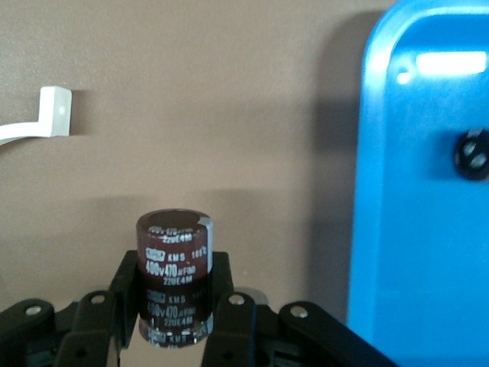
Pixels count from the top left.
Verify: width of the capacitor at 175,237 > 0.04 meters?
No

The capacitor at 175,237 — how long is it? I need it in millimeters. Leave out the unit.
51

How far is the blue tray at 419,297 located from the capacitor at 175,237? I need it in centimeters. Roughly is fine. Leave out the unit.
18

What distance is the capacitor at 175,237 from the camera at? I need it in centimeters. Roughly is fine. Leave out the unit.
13

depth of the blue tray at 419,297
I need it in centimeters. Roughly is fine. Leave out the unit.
22

